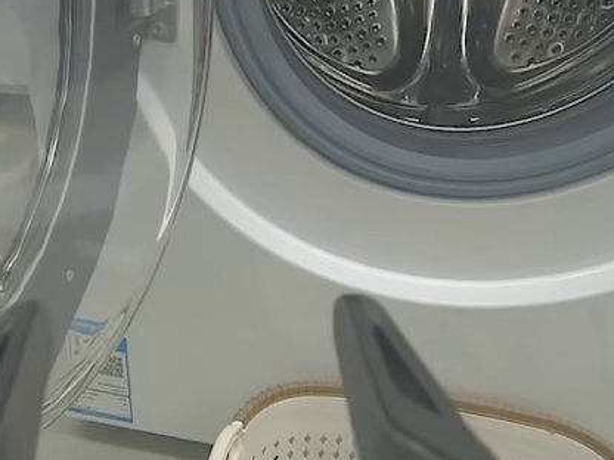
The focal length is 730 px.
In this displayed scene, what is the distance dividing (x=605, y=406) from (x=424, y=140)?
223mm

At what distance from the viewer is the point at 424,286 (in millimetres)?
537

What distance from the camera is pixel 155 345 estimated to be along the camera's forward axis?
56.7 centimetres

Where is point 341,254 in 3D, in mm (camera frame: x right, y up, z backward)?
(24, -17, -541)

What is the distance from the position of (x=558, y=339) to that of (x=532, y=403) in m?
0.057

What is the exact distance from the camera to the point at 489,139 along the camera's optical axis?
1.618 feet

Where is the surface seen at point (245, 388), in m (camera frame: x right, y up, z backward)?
(-0.050, -0.128, -0.593)

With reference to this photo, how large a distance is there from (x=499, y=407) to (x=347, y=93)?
243 mm

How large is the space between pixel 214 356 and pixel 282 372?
0.182 feet

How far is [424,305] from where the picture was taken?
526 millimetres

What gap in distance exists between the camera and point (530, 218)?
509mm

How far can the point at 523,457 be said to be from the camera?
0.545 m

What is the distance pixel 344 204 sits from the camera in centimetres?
52.0

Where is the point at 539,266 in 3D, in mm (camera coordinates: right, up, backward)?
(154, -23, -525)

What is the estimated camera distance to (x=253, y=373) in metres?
0.588

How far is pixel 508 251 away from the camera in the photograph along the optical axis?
0.524 meters
